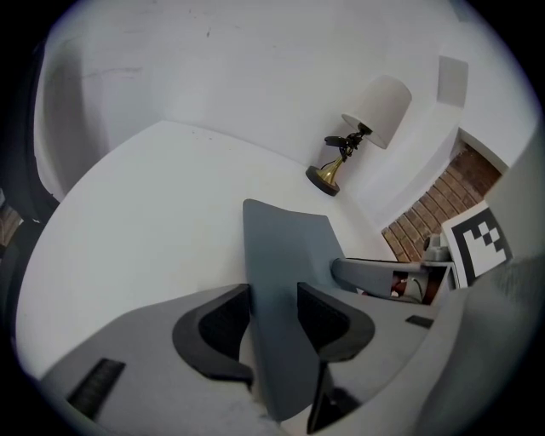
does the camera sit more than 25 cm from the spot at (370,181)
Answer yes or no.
yes

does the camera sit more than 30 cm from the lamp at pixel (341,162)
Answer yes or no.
yes

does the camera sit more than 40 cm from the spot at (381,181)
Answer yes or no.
yes

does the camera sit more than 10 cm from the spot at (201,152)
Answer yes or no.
yes

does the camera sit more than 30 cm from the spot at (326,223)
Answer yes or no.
no

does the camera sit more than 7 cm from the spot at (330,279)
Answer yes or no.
yes

